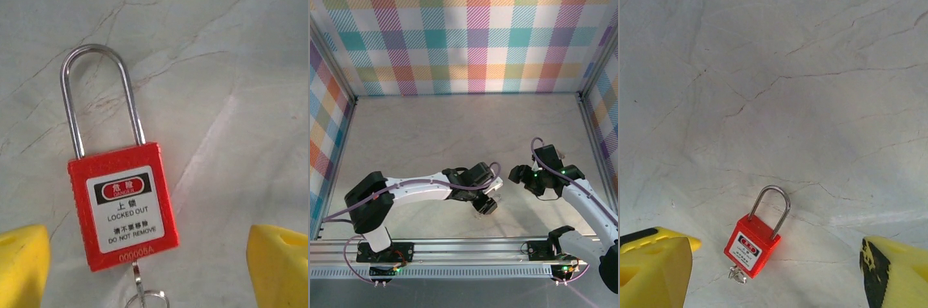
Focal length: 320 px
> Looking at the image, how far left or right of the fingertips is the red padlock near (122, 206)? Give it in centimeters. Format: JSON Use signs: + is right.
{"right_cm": -1.0}
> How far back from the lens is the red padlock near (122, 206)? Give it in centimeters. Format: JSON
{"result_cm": 12.9}
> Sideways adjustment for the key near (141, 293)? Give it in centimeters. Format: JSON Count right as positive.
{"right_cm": -0.3}
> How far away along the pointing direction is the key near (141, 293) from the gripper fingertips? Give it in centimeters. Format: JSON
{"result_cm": 3.1}
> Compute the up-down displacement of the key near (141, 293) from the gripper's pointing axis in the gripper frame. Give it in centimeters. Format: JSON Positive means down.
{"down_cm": 6.7}
